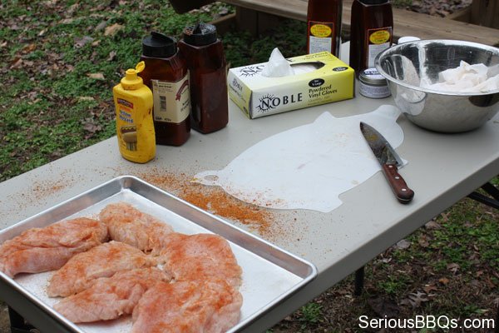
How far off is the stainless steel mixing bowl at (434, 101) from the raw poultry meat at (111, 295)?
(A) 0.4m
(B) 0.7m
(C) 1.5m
(B) 0.7m
